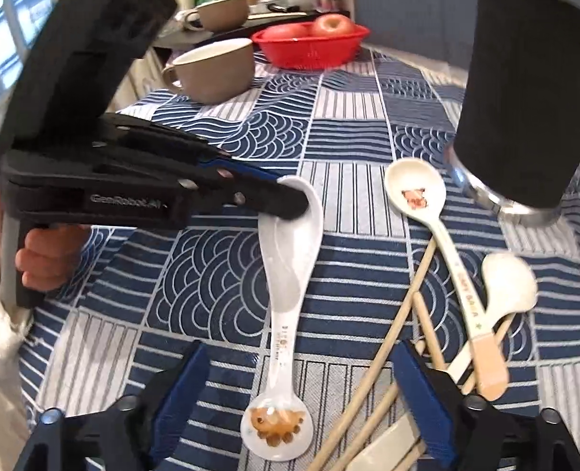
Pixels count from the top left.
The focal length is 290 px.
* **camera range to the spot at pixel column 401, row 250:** 0.16 m
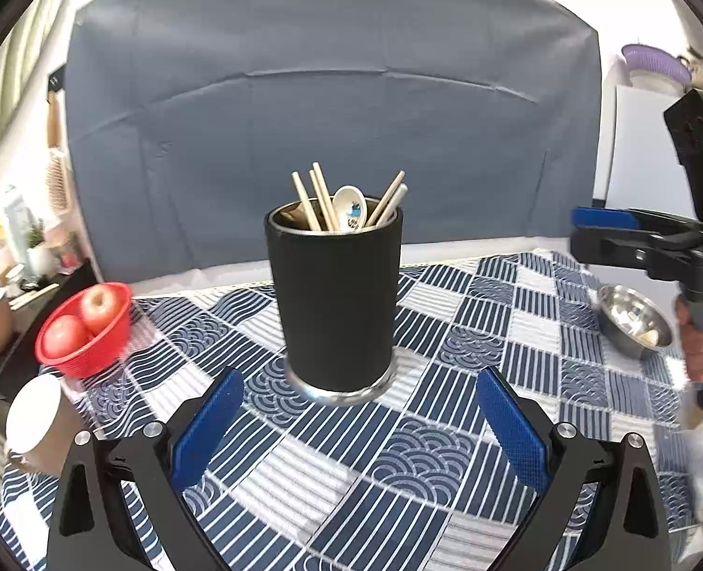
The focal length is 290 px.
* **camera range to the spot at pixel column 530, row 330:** 0.32 m
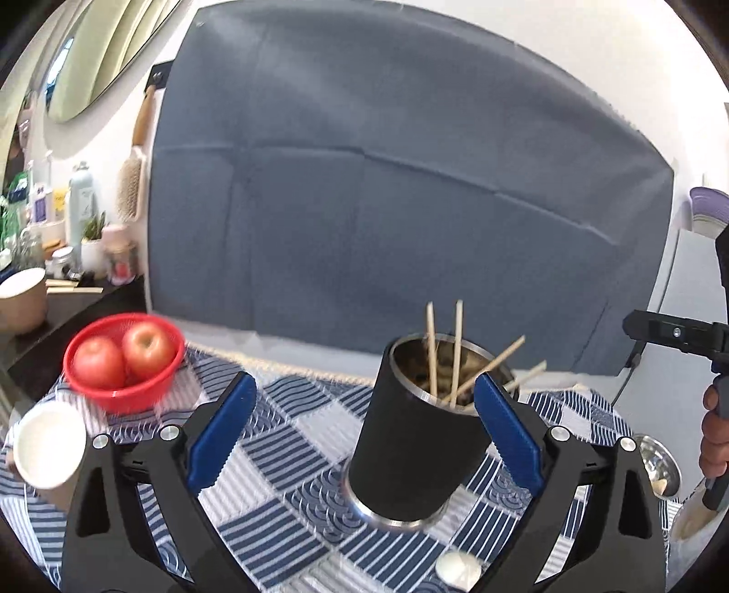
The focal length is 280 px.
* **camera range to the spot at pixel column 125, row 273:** 0.37 m
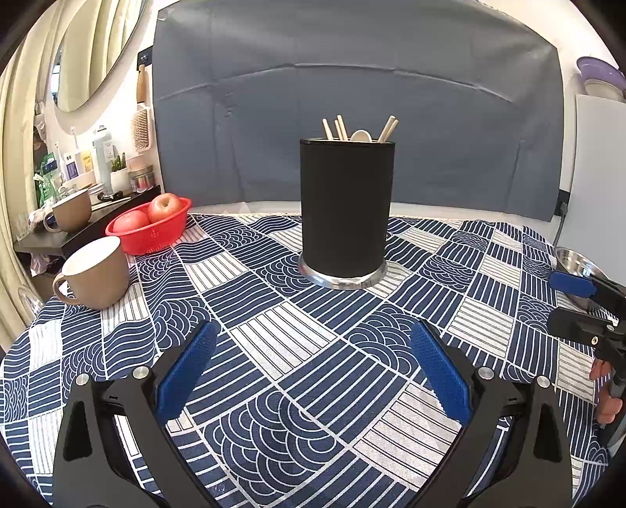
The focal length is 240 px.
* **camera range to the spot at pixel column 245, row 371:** 0.18 m
